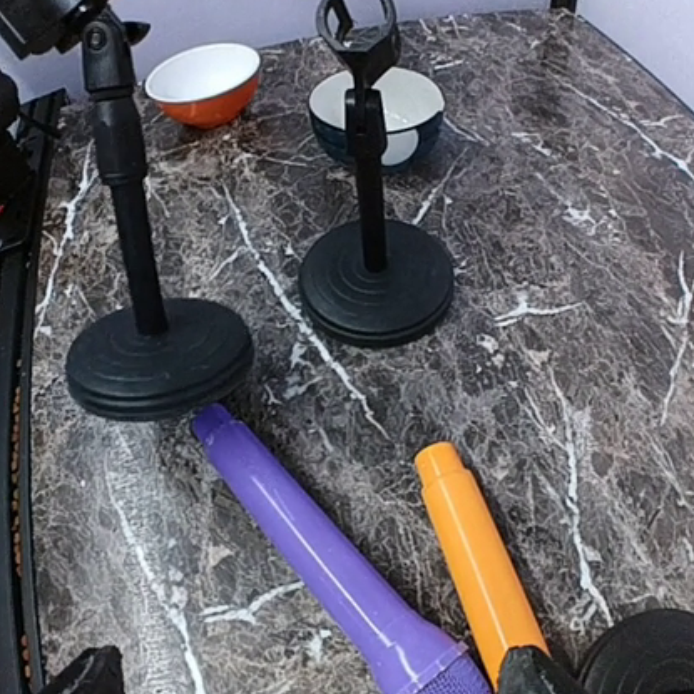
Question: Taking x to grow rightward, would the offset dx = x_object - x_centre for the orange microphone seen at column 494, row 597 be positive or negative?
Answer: Positive

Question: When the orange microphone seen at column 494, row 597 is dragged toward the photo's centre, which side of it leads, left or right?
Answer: Left

